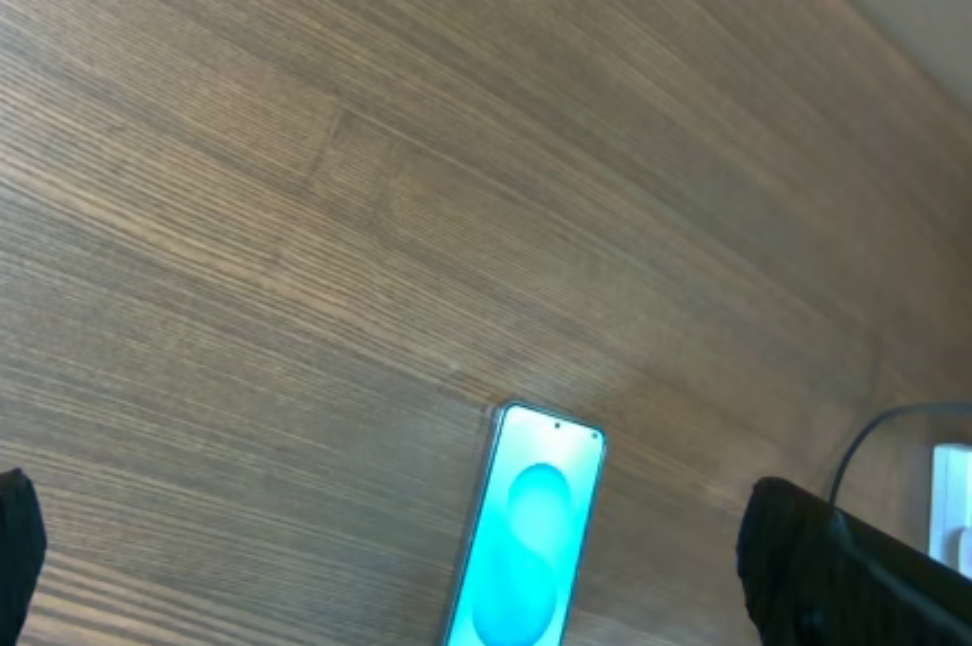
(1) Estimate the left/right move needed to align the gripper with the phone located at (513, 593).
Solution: Around 5.6 cm right.
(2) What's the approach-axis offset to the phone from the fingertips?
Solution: Roughly 17.9 cm.
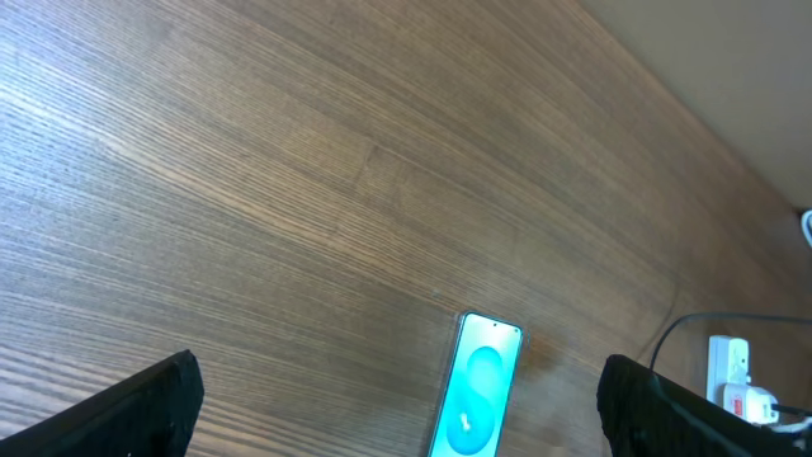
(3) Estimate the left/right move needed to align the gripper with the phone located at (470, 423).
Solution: Around 5.6 cm right.
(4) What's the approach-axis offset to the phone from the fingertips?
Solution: Roughly 17.8 cm.
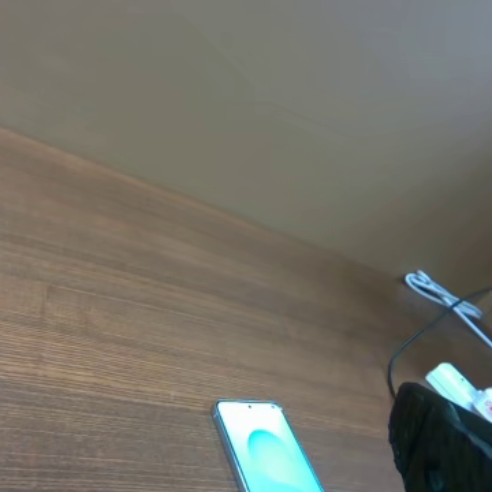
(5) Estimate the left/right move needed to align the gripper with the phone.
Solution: Around 6.5 cm right.
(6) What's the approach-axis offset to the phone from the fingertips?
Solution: Roughly 14.6 cm.
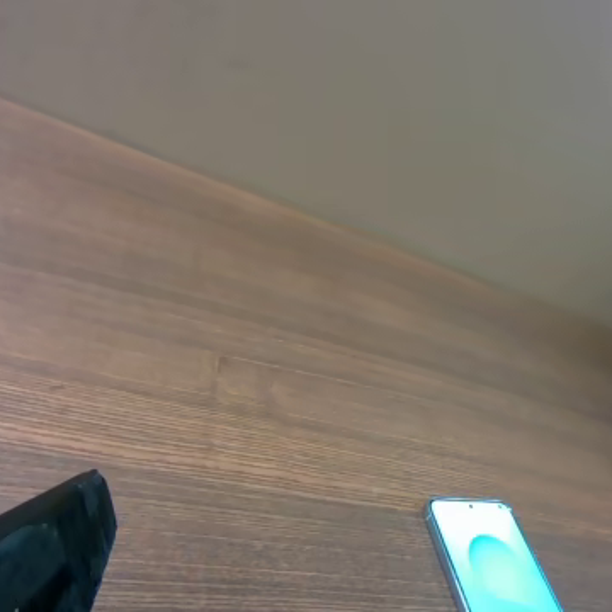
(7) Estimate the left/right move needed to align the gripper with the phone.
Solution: Around 6.5 cm right.
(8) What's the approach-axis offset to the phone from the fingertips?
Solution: Roughly 14.7 cm.
